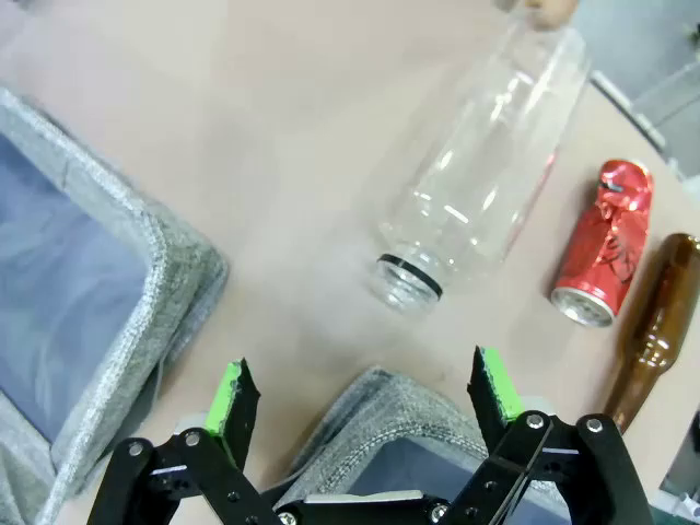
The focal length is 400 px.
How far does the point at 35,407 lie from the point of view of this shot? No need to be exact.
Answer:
21 cm
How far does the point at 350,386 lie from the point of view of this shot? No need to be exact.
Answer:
24 cm
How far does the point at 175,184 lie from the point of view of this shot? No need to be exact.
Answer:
25 cm
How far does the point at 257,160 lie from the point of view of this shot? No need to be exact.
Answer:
26 cm
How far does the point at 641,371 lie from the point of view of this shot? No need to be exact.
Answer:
24 cm
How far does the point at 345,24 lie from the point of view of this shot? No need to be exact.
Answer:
27 cm
